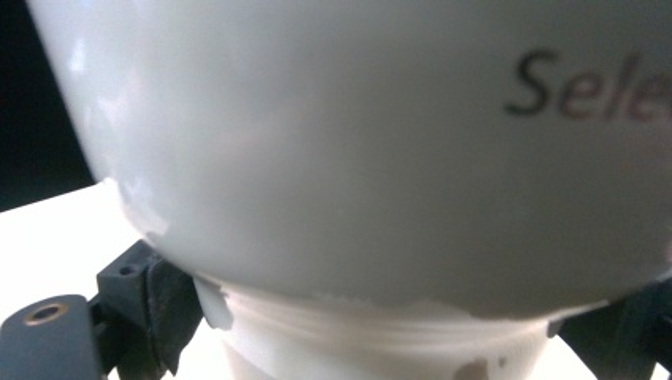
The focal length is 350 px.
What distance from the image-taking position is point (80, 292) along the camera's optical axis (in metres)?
0.30

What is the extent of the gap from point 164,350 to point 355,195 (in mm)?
58

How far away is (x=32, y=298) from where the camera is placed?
0.961 feet

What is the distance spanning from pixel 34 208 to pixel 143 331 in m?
0.49

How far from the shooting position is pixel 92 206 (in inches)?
16.99

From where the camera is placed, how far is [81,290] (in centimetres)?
30.1

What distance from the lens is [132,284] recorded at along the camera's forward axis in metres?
0.07

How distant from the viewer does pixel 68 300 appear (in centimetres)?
6.8

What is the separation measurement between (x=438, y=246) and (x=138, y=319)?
0.06 meters

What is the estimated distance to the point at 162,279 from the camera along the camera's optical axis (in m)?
0.07

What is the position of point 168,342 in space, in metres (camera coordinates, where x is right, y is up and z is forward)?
(-0.036, -0.033, 0.075)

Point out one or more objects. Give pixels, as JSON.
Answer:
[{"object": "cup", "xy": [357, 149]}]

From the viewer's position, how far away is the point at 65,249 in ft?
1.16

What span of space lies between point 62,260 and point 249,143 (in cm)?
39.6

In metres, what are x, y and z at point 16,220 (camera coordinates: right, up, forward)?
(-0.372, -0.036, 0.400)
